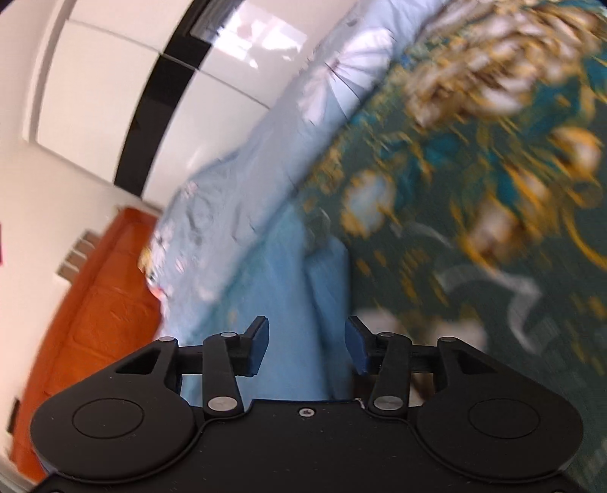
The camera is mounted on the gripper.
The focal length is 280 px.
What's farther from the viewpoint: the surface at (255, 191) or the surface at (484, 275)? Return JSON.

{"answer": "surface at (255, 191)"}

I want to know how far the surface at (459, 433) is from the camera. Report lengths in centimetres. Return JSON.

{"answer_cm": 4}

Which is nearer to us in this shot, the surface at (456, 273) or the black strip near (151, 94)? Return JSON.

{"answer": "surface at (456, 273)"}

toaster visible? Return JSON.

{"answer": false}

